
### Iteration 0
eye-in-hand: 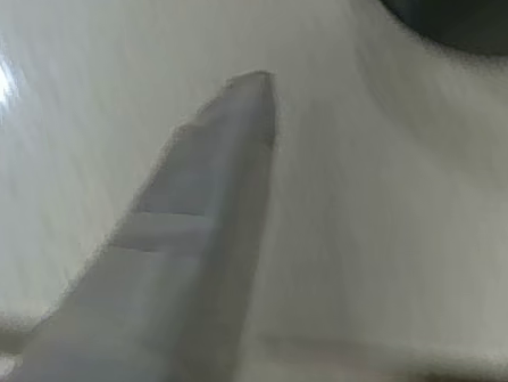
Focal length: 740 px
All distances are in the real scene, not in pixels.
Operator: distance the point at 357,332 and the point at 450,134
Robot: Around 0.103 m, point to point.
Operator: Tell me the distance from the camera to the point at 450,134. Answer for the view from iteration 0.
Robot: It's roughly 0.345 m from the lens.
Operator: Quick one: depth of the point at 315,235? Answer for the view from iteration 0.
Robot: Somewhere near 0.335 m.

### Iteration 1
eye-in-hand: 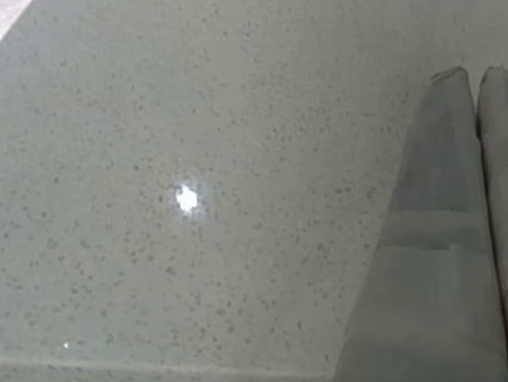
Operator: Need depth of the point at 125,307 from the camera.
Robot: That's 0.381 m.

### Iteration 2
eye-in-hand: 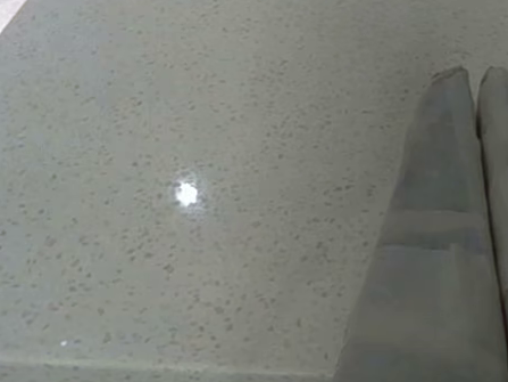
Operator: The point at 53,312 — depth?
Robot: 0.385 m.
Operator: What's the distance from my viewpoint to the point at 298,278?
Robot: I'd say 0.369 m.
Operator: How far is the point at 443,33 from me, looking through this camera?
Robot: The camera is 0.478 m from the point at 443,33.
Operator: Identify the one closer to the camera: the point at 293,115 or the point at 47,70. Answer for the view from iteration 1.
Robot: The point at 293,115 is closer.

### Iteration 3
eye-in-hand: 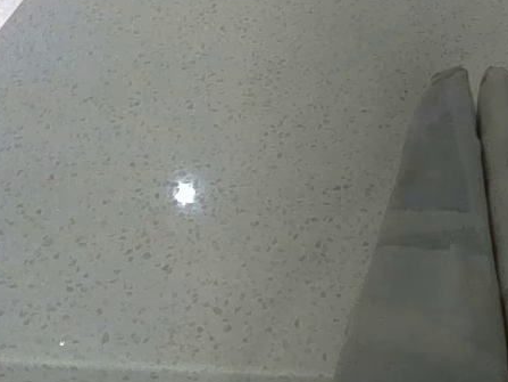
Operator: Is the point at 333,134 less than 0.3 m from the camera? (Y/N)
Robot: N
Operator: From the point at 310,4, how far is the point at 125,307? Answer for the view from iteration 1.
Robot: It comes to 0.261 m.
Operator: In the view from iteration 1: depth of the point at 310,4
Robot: It's about 0.530 m away.
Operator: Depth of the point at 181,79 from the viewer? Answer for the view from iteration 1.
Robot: Maybe 0.494 m.
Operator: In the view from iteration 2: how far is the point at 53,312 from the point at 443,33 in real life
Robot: That's roughly 0.288 m.
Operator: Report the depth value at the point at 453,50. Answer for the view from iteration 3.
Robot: About 0.463 m.
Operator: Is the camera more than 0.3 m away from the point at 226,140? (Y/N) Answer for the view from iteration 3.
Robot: Y
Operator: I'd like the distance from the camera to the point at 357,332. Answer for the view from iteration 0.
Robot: Depth: 0.325 m.
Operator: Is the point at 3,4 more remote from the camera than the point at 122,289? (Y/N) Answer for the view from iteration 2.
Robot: Y
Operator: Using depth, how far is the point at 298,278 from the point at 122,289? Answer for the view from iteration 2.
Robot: I'd say 0.086 m.
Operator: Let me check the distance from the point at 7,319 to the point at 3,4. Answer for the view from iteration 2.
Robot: It's about 1.742 m.
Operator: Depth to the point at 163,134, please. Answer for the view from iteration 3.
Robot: It's roughly 0.454 m from the lens.
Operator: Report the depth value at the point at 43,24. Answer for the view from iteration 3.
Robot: Somewhere near 0.551 m.
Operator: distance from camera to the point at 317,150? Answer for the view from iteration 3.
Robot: It's roughly 0.424 m from the lens.
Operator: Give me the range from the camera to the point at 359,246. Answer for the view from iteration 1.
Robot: 0.377 m.
